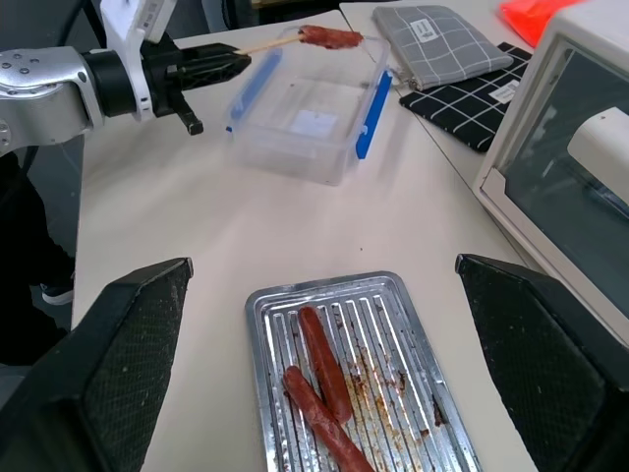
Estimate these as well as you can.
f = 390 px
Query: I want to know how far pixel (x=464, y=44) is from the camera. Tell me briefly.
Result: Pixel (x=464, y=44) appears at a camera distance of 55.5 cm.
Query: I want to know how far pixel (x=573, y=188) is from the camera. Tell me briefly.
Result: Pixel (x=573, y=188) appears at a camera distance of 30.2 cm.
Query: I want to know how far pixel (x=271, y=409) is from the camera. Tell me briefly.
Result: Pixel (x=271, y=409) appears at a camera distance of 27.7 cm.
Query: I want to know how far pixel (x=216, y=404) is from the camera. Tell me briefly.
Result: Pixel (x=216, y=404) appears at a camera distance of 28.9 cm.
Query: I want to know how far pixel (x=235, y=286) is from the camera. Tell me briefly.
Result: Pixel (x=235, y=286) appears at a camera distance of 34.7 cm.
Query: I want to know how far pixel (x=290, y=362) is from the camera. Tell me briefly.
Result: Pixel (x=290, y=362) appears at a camera distance of 29.9 cm.
